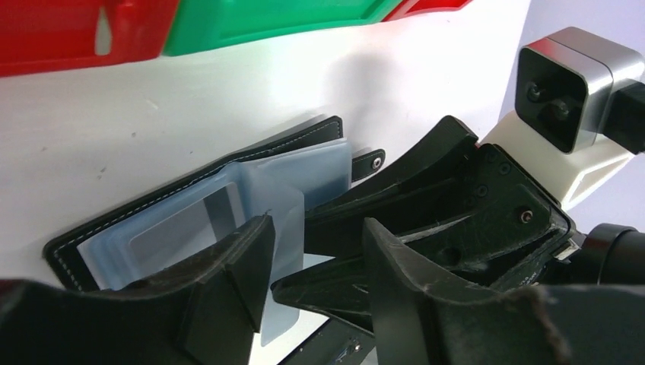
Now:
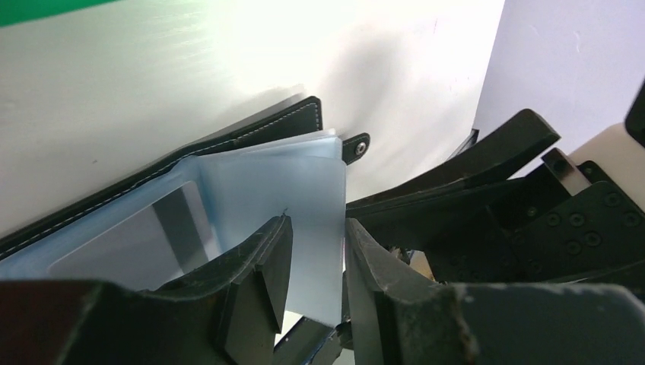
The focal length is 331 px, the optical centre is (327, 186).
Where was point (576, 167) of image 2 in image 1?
moved
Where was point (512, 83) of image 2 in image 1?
hidden
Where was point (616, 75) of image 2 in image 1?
hidden
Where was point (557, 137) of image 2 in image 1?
moved
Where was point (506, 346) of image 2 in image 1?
on the gripper
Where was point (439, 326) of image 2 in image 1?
on the gripper
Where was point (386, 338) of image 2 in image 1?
on the gripper
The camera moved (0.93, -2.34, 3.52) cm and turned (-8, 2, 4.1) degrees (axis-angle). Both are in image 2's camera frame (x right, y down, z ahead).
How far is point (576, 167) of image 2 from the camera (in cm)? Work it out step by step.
Match in image 1: it moved, so can't triangulate
Estimated depth ≈ 15.9 cm
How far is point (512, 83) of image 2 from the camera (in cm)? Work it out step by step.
Match in image 1: hidden, so can't triangulate
Estimated depth ≈ 58.5 cm
